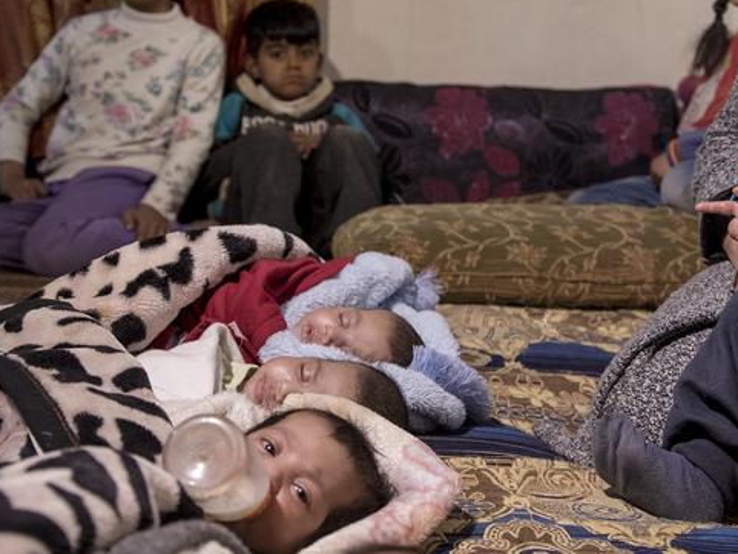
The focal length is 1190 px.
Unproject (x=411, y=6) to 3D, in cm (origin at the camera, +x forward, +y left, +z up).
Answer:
(414, -15, 95)

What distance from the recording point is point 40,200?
3.55 meters

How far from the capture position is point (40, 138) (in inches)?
149

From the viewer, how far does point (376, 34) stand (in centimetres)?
416

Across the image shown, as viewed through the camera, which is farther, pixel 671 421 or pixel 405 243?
pixel 405 243

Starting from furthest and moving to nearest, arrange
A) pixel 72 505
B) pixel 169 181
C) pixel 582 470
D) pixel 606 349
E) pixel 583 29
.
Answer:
pixel 583 29 → pixel 169 181 → pixel 606 349 → pixel 582 470 → pixel 72 505

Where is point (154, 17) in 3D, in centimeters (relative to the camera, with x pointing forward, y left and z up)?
(364, 64, 78)

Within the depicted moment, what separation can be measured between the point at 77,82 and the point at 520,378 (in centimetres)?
200

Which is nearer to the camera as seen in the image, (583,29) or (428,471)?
(428,471)

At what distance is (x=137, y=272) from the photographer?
6.36 feet

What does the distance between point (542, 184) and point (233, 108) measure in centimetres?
97

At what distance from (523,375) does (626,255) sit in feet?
1.84

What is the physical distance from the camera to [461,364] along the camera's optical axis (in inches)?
74.0

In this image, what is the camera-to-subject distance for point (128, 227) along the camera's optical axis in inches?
132

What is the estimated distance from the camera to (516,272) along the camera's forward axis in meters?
2.60

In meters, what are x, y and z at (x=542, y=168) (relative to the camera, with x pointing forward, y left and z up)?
(3.67, -0.54, 0.34)

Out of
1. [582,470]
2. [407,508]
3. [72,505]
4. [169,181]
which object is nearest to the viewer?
[72,505]

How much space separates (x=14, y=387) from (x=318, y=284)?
749mm

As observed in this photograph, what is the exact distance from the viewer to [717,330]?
1.57 m

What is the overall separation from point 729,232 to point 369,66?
2.59 meters

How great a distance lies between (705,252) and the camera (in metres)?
1.91

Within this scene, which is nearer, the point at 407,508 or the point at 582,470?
the point at 407,508

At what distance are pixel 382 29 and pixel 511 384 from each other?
2.28 metres
